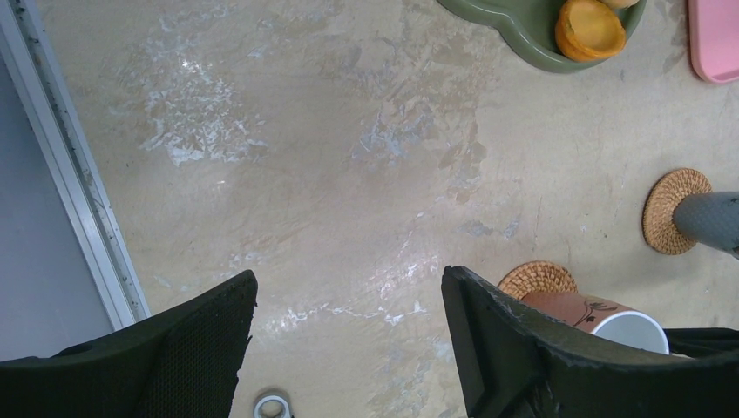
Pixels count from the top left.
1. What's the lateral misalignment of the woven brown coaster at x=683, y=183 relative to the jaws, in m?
0.346 meters to the right
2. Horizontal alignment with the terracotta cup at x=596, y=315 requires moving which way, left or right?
Right
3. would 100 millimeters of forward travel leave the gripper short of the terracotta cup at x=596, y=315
No
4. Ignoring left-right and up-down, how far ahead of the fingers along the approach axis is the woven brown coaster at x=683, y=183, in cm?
Approx. 21.6 centimeters
